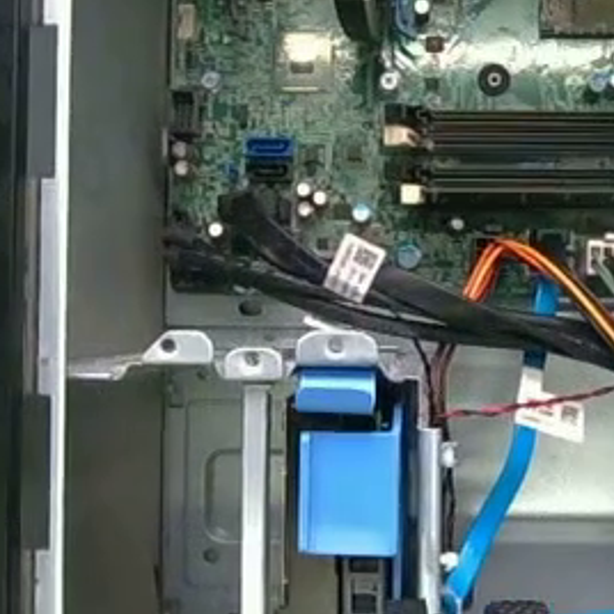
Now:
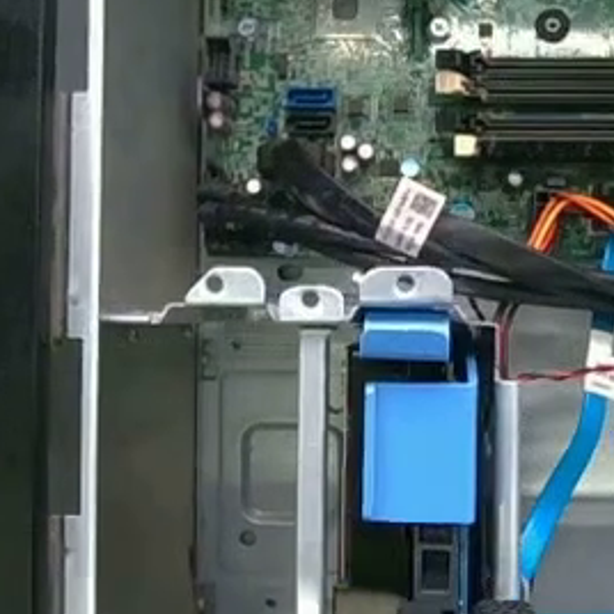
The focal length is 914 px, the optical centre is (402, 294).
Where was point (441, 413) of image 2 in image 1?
[366, 459]
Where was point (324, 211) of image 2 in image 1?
[277, 260]
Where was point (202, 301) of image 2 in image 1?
[157, 360]
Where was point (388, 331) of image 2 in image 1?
[319, 388]
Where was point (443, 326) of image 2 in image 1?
[368, 383]
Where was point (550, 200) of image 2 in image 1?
[488, 245]
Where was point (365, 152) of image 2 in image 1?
[319, 198]
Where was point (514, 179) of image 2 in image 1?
[456, 224]
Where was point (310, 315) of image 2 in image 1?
[252, 373]
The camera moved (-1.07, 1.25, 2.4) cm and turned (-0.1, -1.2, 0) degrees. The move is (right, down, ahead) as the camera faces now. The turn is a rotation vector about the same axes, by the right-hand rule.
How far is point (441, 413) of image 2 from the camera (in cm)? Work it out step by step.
In image 1: (366, 459)
Lens distortion: small
With the camera's turn undone = (366, 459) rotated by (0.1, 1.2, 0) degrees = (385, 457)
Disparity in x = 385 - 441 = -56 px
Pixels from centre = 385 - 402 = -17 px
Depth = (focal length * move right - pixels from centre * move ahead) / disparity = (914 * (-1.07) - (-17) * 2.4) / (-56) = (-977.98 - (-40.8)) / (-56) = -937.18 / (-56) = 16.7 cm
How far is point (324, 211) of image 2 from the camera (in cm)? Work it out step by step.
In image 1: (277, 260)
Lens distortion: small
With the camera's turn undone = (277, 260) rotated by (0.1, 1.2, 0) degrees = (296, 258)
Disparity in y = 258 - 211 = 47 px
Pixels from centre = 258 - 294 = -36 px
Depth = (focal length * move down - pixels from centre * move ahead) / disparity = (914 * 1.25 - (-36) * 2.4) / 47 = (1142.5 - (-86.4)) / 47 = 1228.9 / 47 = 26.1 cm
